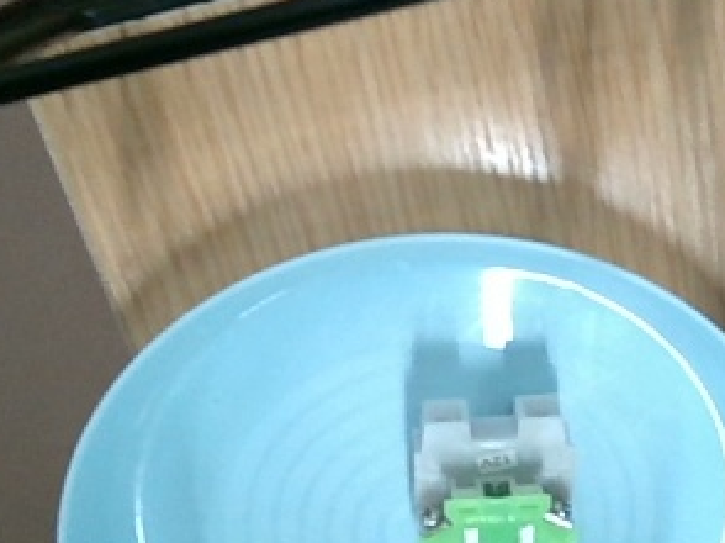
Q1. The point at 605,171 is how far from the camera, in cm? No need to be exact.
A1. Somewhere near 21 centimeters.

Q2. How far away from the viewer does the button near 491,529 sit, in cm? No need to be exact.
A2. Looks like 22 centimeters.

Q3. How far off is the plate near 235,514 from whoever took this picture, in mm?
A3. Approximately 255 millimeters.

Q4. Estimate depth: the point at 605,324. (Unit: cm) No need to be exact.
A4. 22 centimeters or so.

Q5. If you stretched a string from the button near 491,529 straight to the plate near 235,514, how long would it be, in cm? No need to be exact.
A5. I get 7 centimeters.

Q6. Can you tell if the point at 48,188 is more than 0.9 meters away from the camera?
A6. no

